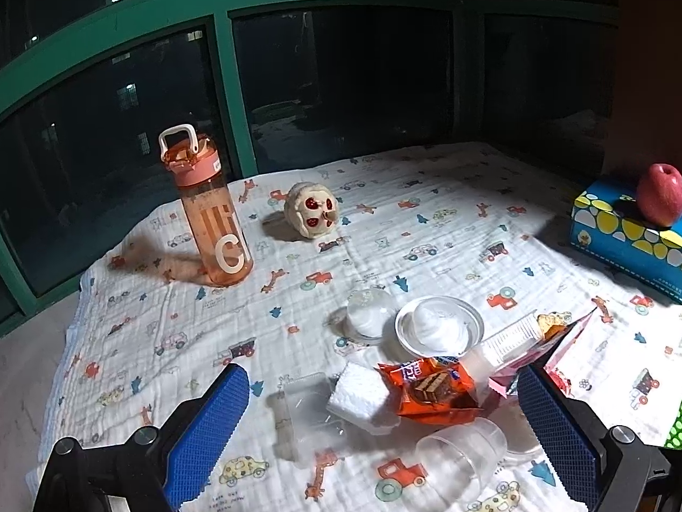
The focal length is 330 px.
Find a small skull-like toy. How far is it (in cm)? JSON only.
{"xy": [310, 203], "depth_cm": 48.8}
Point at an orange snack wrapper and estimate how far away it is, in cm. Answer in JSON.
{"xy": [436, 386], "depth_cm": 24.6}
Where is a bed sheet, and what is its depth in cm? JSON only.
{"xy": [463, 221], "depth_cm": 54.0}
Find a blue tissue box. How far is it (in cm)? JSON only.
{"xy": [610, 228], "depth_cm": 38.1}
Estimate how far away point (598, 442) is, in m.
0.063
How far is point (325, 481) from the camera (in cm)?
23.3
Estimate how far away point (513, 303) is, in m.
0.382
